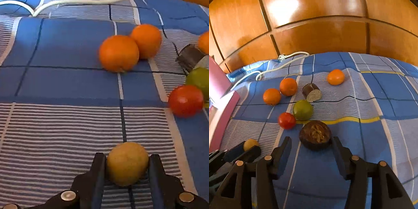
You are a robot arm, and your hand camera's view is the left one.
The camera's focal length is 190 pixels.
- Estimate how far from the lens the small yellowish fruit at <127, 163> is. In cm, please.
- Maybe 10.6 cm.
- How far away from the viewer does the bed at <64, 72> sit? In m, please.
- Close to 0.180 m.
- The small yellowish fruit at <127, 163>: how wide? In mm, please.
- About 24 mm across.
